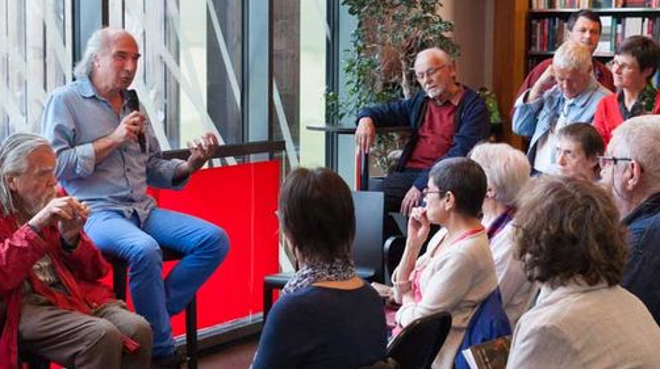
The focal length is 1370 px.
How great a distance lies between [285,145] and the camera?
843 centimetres

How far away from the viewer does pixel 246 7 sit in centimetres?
818

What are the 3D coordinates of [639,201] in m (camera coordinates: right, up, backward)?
(0.88, -0.05, -3.93)

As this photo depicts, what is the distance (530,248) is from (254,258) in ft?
16.2

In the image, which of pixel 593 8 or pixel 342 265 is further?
pixel 593 8

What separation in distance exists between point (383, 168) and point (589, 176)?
3197 millimetres

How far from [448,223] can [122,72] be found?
2.04 meters

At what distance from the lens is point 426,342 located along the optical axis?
350 centimetres

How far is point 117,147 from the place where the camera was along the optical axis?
6000 millimetres

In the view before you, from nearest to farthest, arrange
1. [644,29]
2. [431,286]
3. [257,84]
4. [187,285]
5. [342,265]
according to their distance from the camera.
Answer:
[342,265], [431,286], [187,285], [257,84], [644,29]

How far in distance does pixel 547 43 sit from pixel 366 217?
4314 millimetres

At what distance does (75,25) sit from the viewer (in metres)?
6.64

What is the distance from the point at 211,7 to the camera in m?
7.83

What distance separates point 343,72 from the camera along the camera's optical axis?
8.94m

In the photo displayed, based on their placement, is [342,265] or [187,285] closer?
[342,265]

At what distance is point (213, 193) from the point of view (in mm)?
7373

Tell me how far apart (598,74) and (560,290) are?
649cm

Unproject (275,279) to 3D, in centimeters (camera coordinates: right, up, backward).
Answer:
(-23, -40, -581)

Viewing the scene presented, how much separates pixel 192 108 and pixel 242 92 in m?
0.53

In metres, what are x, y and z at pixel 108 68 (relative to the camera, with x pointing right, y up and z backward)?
(-0.96, 0.50, -5.92)

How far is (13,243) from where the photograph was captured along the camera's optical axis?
15.4ft

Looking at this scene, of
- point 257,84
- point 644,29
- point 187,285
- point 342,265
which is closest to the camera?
point 342,265

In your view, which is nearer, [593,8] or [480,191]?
[480,191]
